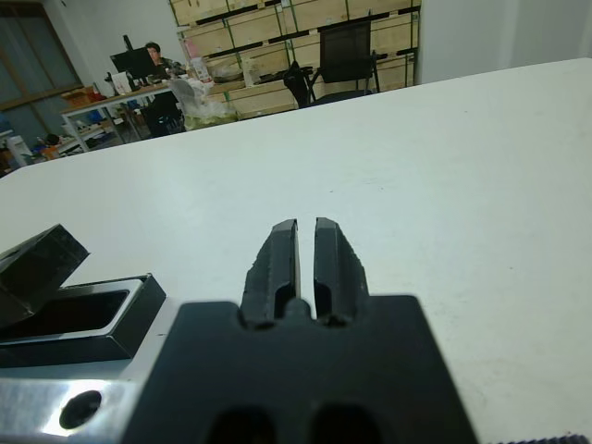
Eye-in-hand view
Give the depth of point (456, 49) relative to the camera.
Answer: 7.0 ft
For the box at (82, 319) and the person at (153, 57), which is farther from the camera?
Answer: the person
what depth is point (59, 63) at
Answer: 12.4 ft
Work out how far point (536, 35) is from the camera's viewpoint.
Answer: 6.5 ft
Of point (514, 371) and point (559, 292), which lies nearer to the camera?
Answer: point (514, 371)
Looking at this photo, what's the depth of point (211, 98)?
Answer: 7.9 ft
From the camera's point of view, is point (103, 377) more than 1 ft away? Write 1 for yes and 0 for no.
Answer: 0
